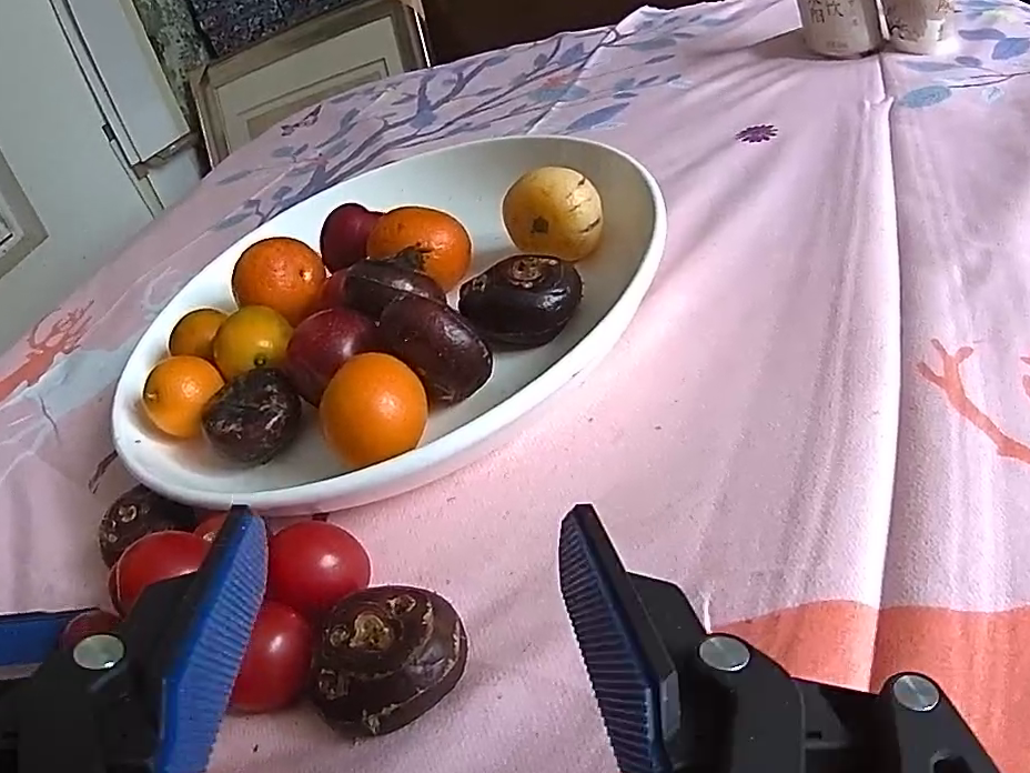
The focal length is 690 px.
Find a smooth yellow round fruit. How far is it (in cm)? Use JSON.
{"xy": [549, 204], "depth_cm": 27.2}
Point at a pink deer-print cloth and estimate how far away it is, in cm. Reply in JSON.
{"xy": [950, 390], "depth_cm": 15.9}
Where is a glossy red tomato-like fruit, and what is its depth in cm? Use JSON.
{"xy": [278, 661], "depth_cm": 16.3}
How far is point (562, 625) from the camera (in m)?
0.16
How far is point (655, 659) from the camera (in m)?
0.07
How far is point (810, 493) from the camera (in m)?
0.16
